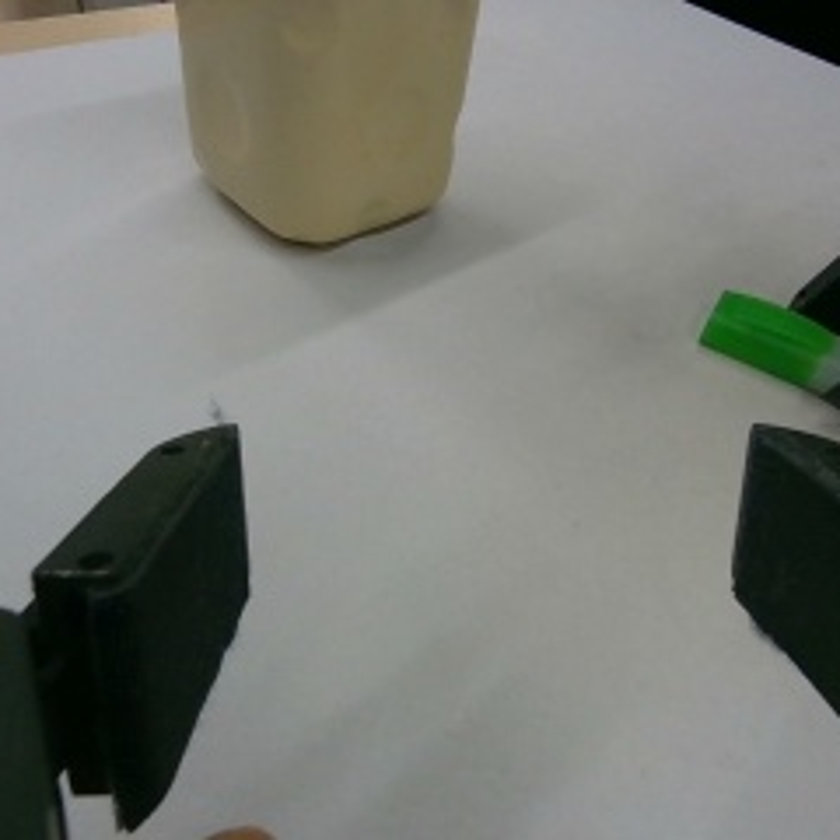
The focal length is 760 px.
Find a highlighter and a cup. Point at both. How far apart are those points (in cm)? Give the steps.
Highlighter: at (764, 327), depth ≈ 26.6 cm
Cup: at (320, 106), depth ≈ 23.8 cm
Difference in the image plane ≈ 16.5 cm
Depth difference = 26.6 - 23.8 = 2.8 cm
Total distance = √(difference in the image plane² + depth difference²) = √(16.5² + 2.8²) = 16.7 cm
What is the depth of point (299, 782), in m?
0.15
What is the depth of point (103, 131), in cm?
33.0
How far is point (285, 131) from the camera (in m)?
0.25
